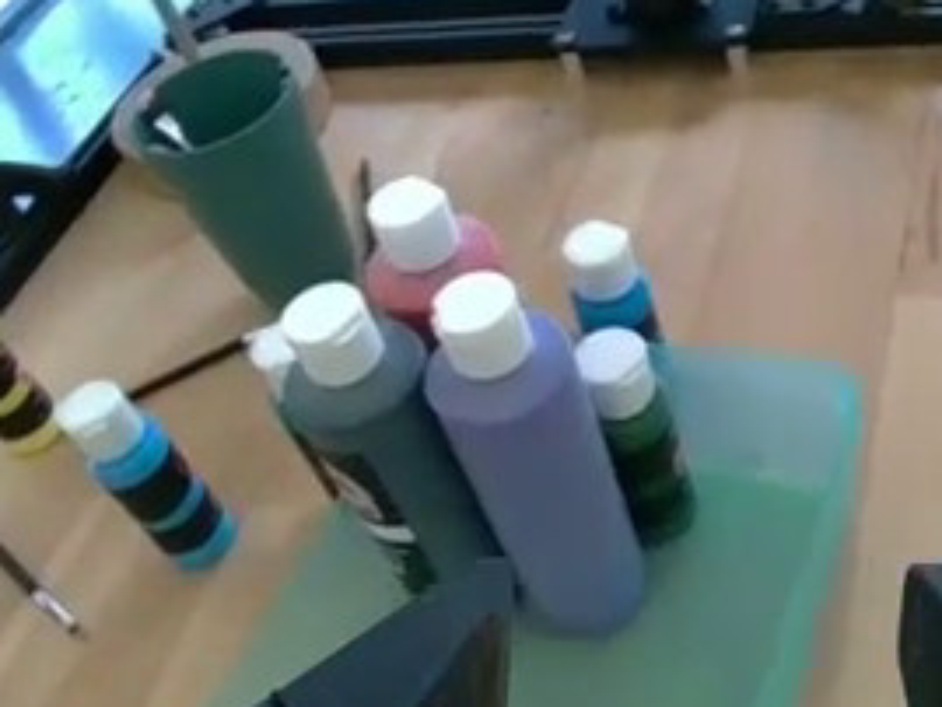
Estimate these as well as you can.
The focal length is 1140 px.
Teleop here, how wide is the purple bottle at pixel 506,397 so I can set the jaws? Answer in a sentence.
=> Measured across, the purple bottle at pixel 506,397 comes to 4.6 centimetres.
Estimate the distance from the camera to the dark grey bottle at pixel 351,400. Answer in a sentence.
=> Along the camera's viewing axis, the dark grey bottle at pixel 351,400 is 36.4 centimetres out.
What's the distance from my viewpoint to the green bottle at pixel 614,351? Answer in a sentence.
=> The camera sees the green bottle at pixel 614,351 at a depth of 40.9 centimetres.
Please tell me the depth of the pink bottle at pixel 435,243 as seen from the camera. Answer in a sentence.
=> From the look of it, the pink bottle at pixel 435,243 is 38.8 centimetres from the camera.
Estimate how far from the lens the purple bottle at pixel 506,397 is. Answer in a sentence.
=> The purple bottle at pixel 506,397 sits 35.4 centimetres from the camera.
